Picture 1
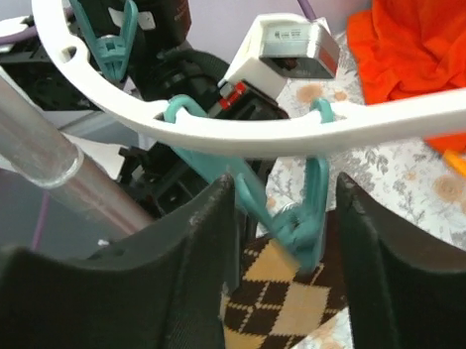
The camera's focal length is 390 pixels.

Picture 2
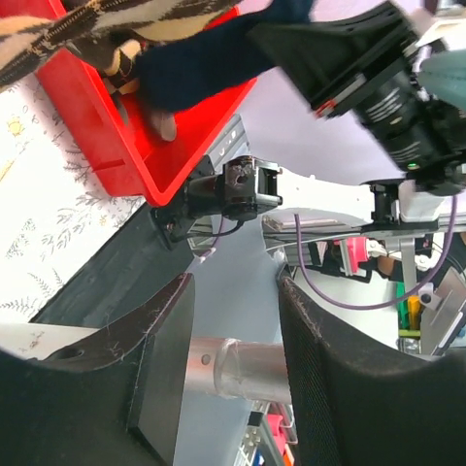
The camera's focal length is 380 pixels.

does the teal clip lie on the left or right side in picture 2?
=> right
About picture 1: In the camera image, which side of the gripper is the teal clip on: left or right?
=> left
